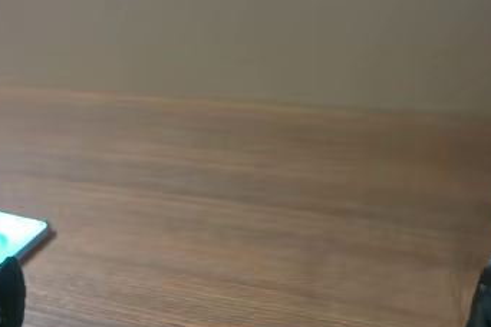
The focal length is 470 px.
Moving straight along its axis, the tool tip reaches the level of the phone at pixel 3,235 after 23.3 cm.
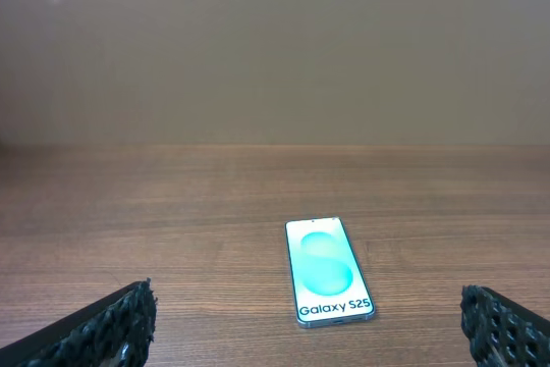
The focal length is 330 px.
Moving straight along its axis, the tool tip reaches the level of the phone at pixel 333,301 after 15.1 cm.
